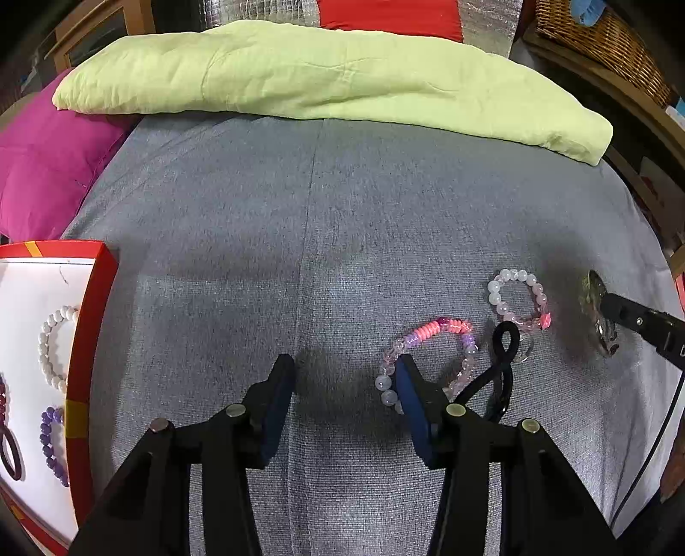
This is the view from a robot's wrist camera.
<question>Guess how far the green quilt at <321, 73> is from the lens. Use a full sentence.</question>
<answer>The estimated depth of the green quilt at <321, 73> from the camera is 20.2 cm.</answer>
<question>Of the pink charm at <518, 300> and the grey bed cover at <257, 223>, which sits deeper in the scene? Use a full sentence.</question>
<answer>Comparing the pink charm at <518, 300> with the grey bed cover at <257, 223>, the object at greater depth is the grey bed cover.</answer>
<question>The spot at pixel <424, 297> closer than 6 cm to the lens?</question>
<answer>no</answer>
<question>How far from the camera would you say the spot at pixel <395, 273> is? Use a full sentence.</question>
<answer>From the viewpoint of this photo, the spot at pixel <395, 273> is 15.2 cm away.</answer>
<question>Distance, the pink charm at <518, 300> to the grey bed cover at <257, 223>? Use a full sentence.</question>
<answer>The vector from the pink charm at <518, 300> to the grey bed cover at <257, 223> has a length of 18.3 cm.</answer>
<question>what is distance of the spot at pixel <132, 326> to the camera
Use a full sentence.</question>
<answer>Measured from the camera, the spot at pixel <132, 326> is 13.2 cm away.</answer>
